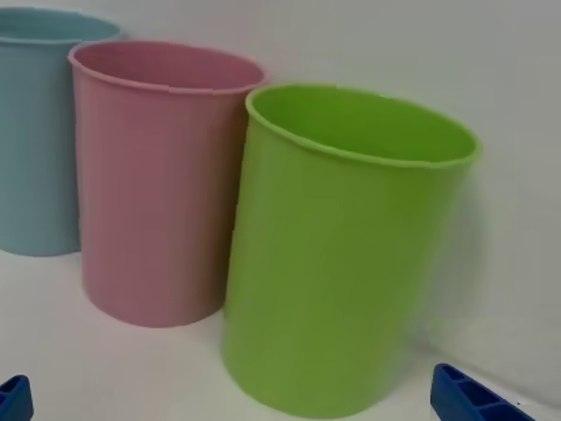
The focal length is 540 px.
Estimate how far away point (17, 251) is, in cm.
56.2
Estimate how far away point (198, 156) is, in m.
0.408
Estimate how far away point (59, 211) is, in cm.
54.1
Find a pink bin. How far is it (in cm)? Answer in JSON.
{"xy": [159, 153], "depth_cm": 40.3}
